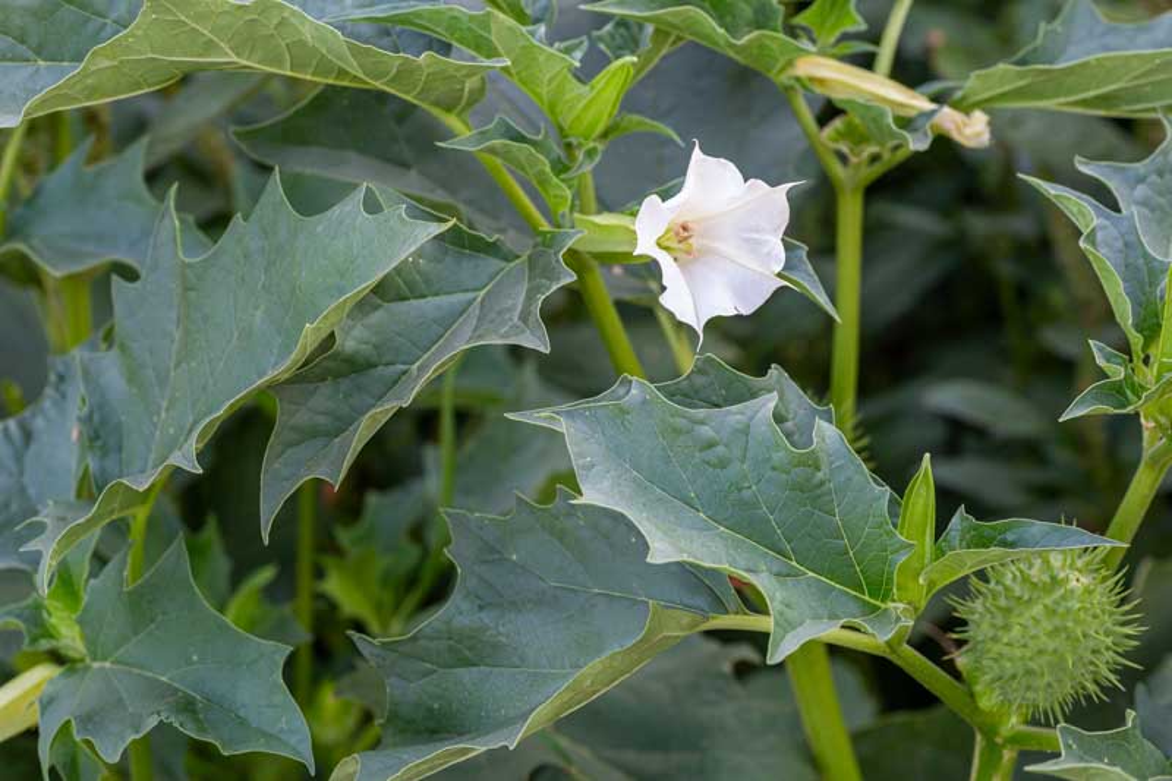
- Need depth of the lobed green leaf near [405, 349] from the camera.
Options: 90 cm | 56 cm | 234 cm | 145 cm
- 56 cm
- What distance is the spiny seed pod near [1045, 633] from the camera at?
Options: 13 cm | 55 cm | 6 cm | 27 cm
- 55 cm
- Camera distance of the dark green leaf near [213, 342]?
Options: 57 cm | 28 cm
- 57 cm
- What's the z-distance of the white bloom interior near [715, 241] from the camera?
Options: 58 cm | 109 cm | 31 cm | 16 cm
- 58 cm
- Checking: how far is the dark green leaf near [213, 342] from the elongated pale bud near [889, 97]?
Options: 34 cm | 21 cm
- 21 cm
